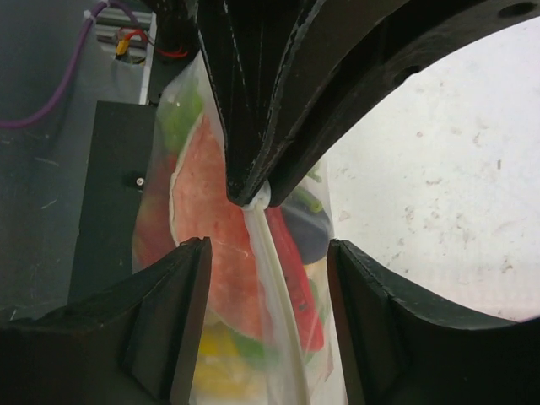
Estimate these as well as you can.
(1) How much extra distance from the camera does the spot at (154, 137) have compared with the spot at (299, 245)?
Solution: 21 cm
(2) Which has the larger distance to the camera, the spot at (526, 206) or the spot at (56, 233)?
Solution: the spot at (526, 206)
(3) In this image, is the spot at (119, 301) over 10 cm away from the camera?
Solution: no
